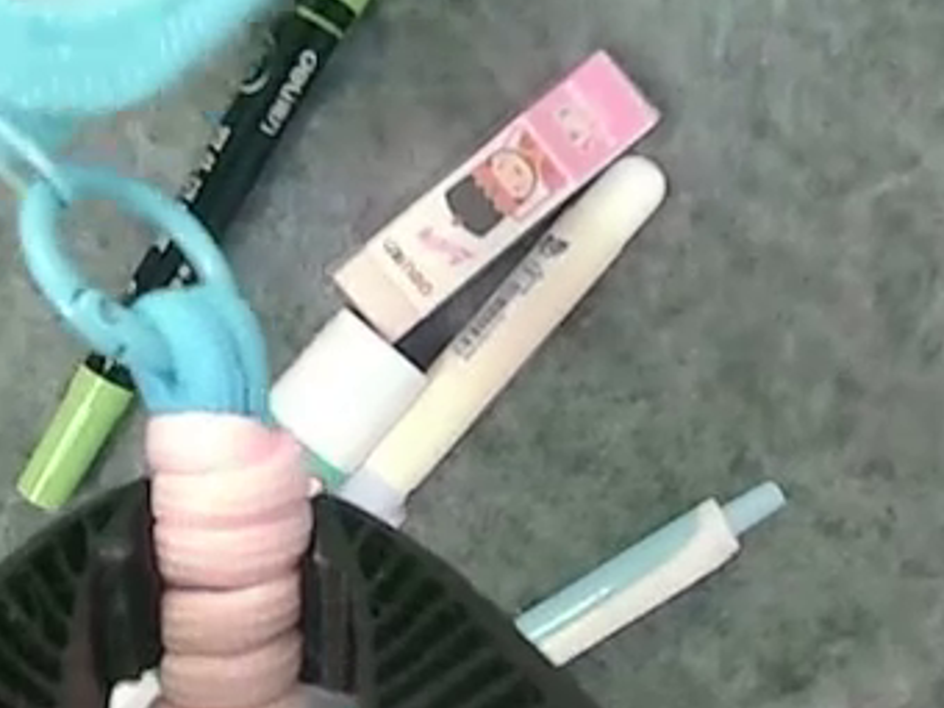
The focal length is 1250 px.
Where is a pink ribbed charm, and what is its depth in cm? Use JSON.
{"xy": [229, 473], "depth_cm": 12.5}
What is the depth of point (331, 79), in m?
0.221
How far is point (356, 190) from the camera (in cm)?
22.3
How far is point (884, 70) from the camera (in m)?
0.229
